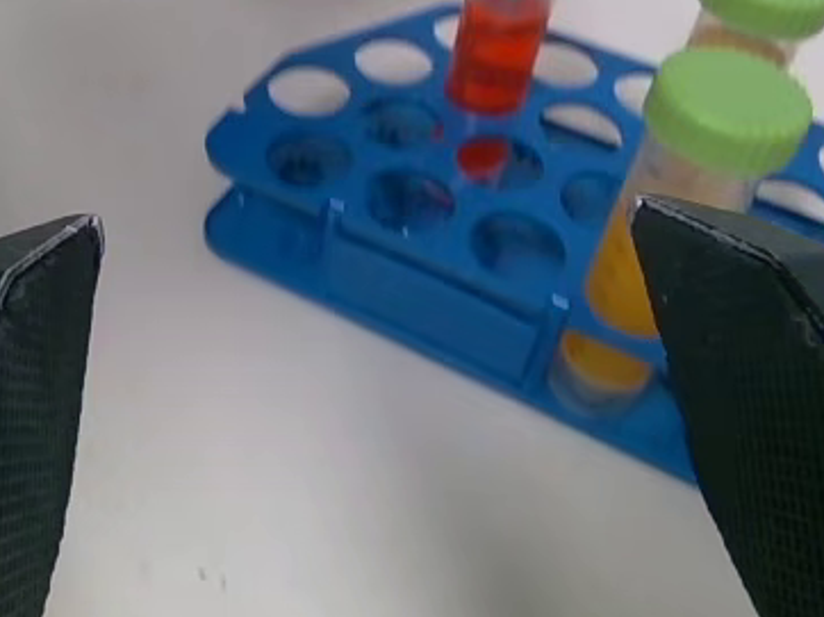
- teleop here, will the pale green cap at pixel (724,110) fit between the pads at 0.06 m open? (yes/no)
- yes
